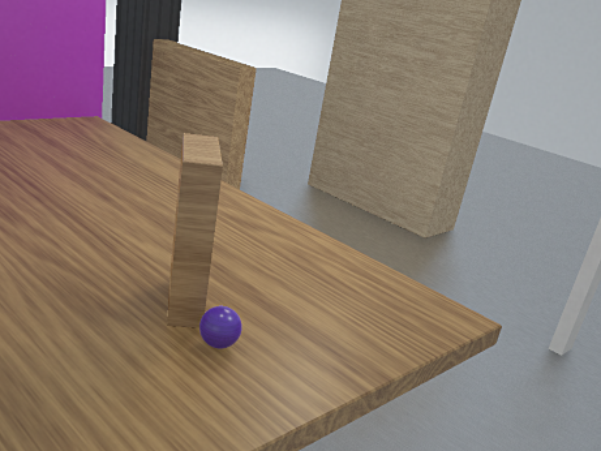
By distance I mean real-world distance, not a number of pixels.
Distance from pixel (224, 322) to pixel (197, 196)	4.9 inches
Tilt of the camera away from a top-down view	69°
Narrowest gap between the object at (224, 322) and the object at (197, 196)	0.5 inches
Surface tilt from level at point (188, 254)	90°
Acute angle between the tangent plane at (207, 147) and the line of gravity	90°
